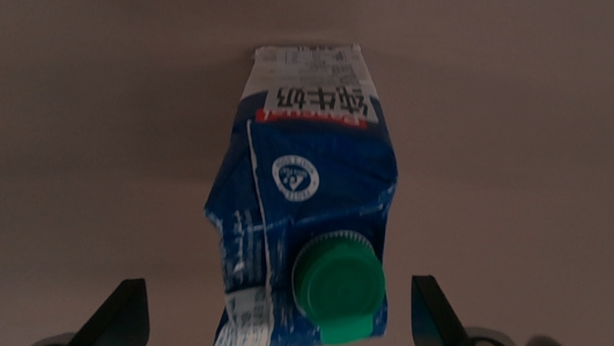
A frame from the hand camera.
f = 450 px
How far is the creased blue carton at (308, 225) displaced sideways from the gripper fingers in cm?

1.0 cm to the right

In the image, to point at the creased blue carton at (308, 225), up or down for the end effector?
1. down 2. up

2

